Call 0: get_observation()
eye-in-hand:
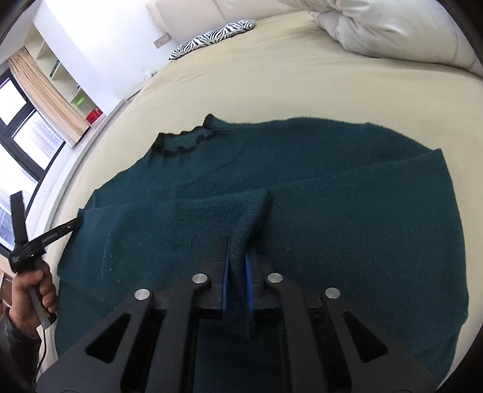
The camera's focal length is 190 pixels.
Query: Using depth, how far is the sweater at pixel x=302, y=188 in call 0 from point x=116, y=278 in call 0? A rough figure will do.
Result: around 19 centimetres
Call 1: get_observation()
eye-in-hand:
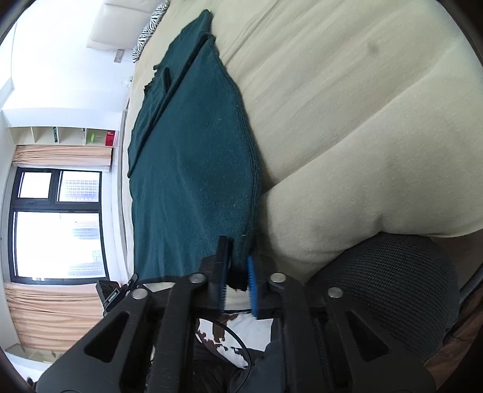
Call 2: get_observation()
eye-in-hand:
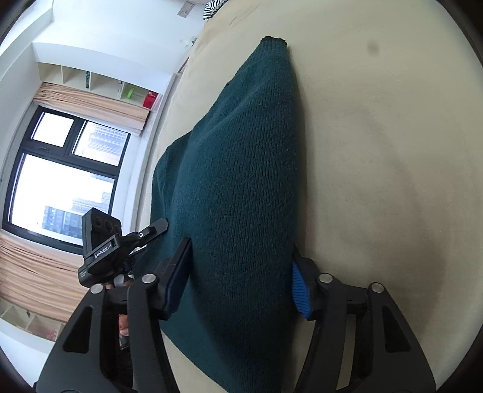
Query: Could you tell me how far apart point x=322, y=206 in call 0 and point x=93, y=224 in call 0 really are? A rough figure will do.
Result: around 30 centimetres
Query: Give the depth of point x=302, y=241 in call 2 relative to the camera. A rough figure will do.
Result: around 10 centimetres
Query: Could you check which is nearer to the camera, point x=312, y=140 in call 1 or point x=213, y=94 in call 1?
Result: point x=312, y=140 in call 1
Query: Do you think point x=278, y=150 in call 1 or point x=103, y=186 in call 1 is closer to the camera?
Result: point x=278, y=150 in call 1
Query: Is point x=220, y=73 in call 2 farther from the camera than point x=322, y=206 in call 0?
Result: yes
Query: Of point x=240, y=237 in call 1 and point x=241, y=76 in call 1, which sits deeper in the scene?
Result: point x=241, y=76 in call 1
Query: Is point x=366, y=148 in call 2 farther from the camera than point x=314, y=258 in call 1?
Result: no
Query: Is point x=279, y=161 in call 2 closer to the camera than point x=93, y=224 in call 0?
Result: yes
